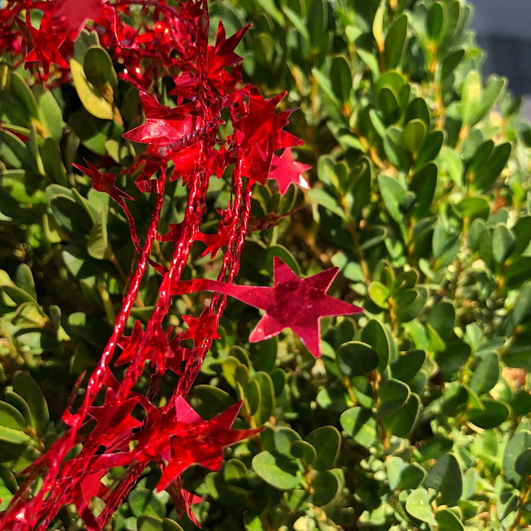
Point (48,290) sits 13 inches from the camera.
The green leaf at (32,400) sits 11 inches from the camera.
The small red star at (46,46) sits 11 inches from the camera.
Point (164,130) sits 9 inches from the camera.
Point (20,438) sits 11 inches from the camera.
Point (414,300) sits 12 inches from the camera.
